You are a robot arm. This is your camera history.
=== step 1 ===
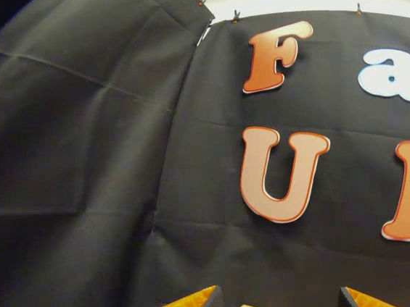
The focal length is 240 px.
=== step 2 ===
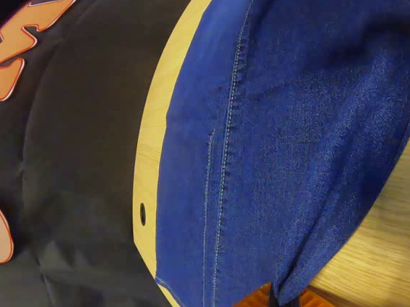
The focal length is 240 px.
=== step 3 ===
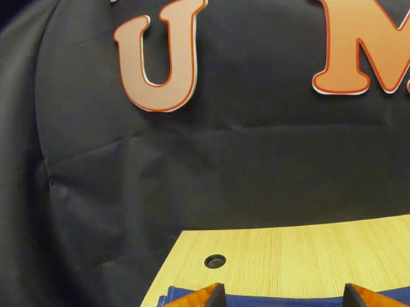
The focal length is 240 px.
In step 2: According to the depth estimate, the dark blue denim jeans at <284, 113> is one hundred seventy-six millimetres from the camera.
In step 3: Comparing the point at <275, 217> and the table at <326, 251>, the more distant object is the point at <275, 217>.
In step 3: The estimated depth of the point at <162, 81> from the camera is five hundred thirty-nine millimetres.
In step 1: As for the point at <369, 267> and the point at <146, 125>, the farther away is the point at <146, 125>.
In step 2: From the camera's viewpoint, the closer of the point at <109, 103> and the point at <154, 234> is the point at <154, 234>.
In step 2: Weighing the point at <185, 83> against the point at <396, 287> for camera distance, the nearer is the point at <396, 287>.
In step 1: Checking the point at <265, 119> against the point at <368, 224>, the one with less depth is the point at <368, 224>.
